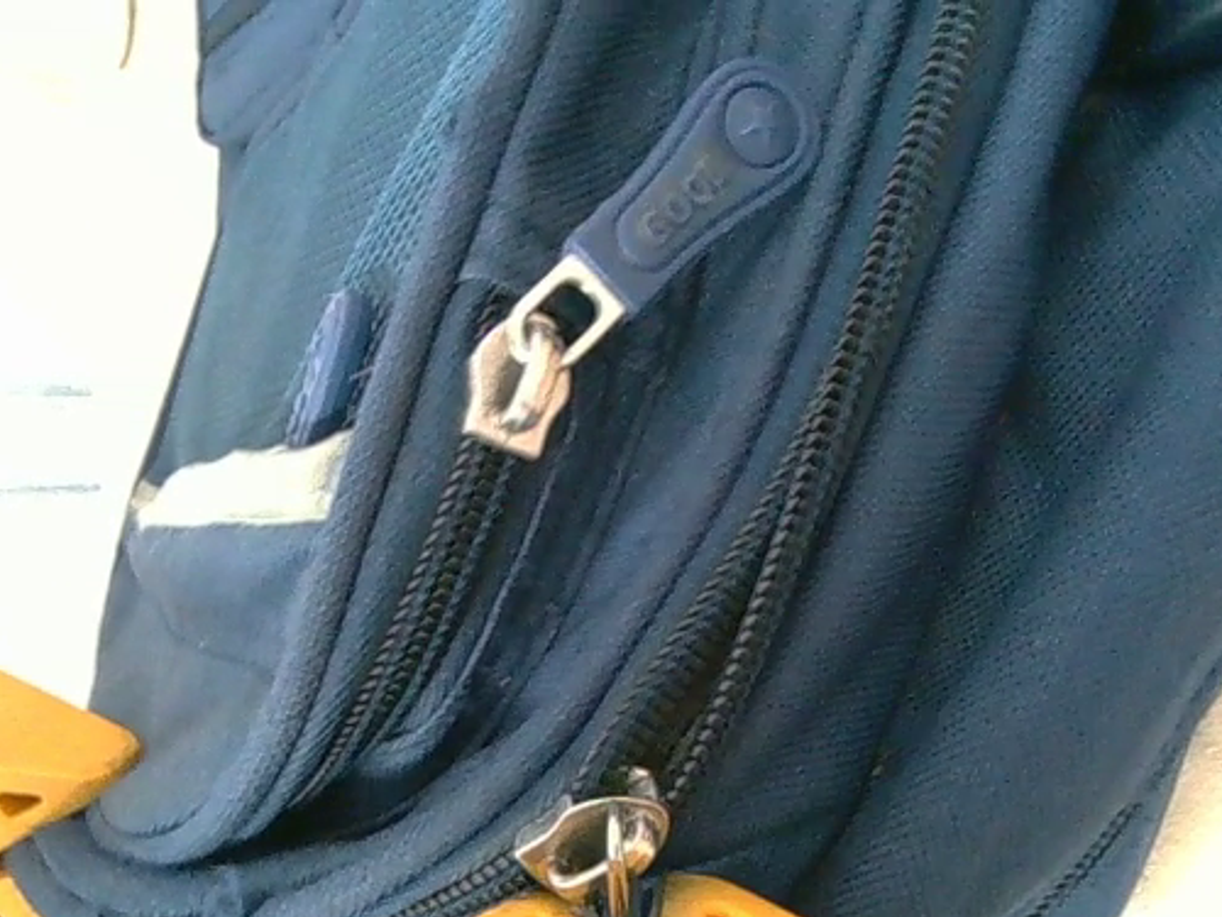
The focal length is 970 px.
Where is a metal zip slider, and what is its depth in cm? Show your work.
Position in the image: (585, 849)
Opposite edges: (563, 898), (653, 786)
Apparent size = sqrt((653 - 563)^2 + (898 - 786)^2) = 144 px
Actual size ≈ 1.2 cm
Distance from the camera = focal length * actual size / apparent size = 970 * 1.2 / 144 = 8.1 cm
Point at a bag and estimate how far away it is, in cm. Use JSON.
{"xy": [885, 551], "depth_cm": 9.0}
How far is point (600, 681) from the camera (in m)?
0.09
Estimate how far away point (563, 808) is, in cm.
8.5
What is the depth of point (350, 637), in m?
0.10
